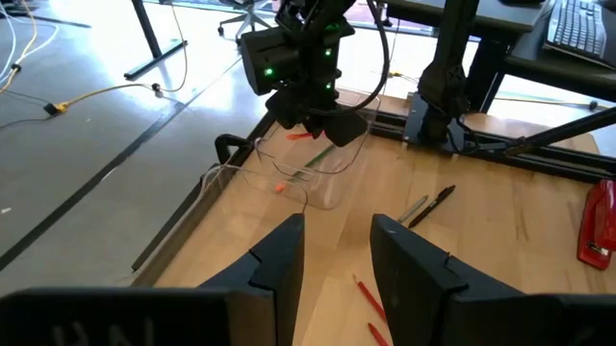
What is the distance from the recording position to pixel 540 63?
820 mm

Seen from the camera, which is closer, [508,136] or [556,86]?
[508,136]

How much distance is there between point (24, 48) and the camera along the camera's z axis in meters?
3.077

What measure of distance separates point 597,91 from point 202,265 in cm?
101.0

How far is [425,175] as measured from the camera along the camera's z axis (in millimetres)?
630

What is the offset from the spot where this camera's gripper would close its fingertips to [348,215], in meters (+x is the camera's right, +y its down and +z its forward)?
(0.058, 0.052, 0.453)

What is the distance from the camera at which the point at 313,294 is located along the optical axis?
1.519 feet

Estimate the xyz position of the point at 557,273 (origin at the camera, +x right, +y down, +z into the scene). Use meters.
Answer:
(0.386, 0.152, 0.482)

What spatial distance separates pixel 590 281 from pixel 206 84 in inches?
104.80

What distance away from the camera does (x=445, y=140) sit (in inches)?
26.40

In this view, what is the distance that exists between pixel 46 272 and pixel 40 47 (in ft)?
9.281

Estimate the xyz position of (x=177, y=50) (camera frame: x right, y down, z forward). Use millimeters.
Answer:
(-1309, -1238, 3041)

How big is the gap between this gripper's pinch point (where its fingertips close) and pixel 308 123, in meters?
0.415

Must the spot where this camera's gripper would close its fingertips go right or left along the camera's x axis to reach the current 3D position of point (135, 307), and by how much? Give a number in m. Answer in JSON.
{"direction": "left", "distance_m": 0.031}

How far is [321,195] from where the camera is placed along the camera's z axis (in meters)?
0.595

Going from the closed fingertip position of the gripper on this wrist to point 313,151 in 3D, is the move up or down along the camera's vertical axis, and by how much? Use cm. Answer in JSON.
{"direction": "up", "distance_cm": 7.4}

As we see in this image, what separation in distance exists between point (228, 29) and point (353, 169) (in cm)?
322.3

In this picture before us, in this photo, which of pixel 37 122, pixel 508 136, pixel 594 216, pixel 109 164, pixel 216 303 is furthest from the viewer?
pixel 37 122

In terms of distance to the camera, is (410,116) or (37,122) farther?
(37,122)

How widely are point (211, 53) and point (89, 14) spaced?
6.488 feet

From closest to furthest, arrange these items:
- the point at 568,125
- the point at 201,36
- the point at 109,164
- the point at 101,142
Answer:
the point at 568,125
the point at 109,164
the point at 101,142
the point at 201,36

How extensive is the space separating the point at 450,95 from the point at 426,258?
0.612 meters

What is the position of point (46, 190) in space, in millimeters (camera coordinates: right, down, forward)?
(-1534, 84, 1789)

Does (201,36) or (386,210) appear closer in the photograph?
(386,210)

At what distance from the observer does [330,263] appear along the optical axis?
498mm

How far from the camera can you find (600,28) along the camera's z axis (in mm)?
891

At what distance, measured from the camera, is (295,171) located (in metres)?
0.640
